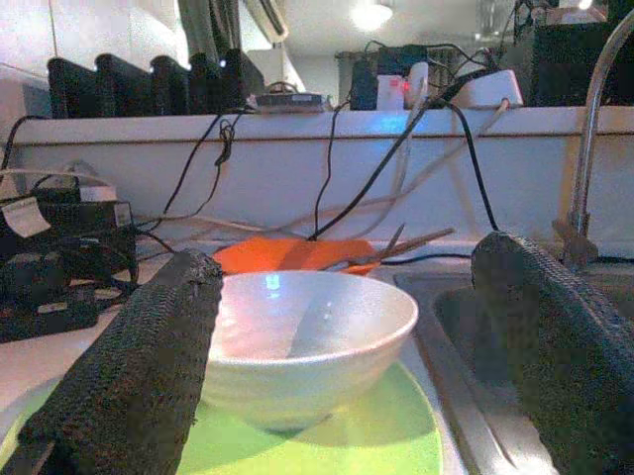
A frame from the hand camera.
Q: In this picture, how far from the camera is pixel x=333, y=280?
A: 309 millimetres
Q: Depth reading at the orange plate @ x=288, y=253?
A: 507 millimetres
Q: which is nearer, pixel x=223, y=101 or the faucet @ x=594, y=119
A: The faucet @ x=594, y=119
